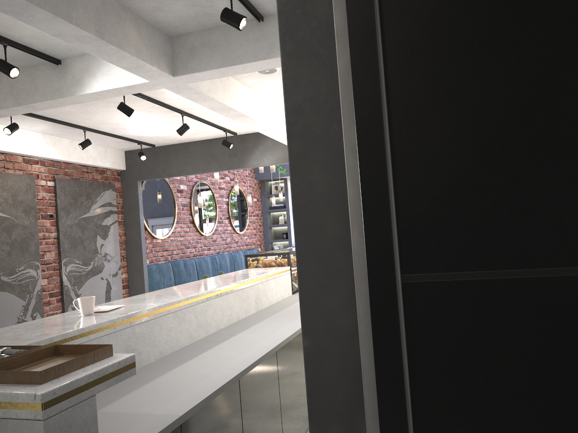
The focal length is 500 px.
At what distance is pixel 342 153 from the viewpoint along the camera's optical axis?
1.04 meters

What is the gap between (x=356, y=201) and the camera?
1.00 meters

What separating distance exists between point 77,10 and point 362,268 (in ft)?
8.11

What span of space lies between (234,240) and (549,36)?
11319mm

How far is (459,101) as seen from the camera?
95 centimetres

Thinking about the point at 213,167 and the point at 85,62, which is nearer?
the point at 85,62

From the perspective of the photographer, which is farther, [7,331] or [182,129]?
[182,129]

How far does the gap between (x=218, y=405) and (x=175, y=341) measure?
733mm

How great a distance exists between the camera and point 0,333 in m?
2.28

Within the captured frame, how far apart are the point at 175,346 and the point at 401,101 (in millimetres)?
2430

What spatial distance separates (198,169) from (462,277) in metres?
6.91

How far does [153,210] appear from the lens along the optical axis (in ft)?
28.8

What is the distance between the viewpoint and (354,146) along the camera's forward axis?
39.4 inches

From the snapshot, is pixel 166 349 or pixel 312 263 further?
pixel 166 349

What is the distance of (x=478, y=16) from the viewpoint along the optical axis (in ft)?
3.08

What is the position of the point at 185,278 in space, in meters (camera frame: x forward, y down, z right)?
(9.29, 1.06, -1.92)

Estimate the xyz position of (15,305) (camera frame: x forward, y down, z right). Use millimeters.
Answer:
(5837, 981, -3189)

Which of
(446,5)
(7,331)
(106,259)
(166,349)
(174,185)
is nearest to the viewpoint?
(446,5)

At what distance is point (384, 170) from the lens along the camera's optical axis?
98 cm

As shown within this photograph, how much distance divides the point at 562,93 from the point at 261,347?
7.72ft

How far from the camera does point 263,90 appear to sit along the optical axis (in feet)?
17.1

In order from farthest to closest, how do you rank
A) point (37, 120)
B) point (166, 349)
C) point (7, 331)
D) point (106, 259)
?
point (106, 259)
point (37, 120)
point (166, 349)
point (7, 331)

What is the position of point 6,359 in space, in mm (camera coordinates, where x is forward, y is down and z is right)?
(1571, 436, -887)
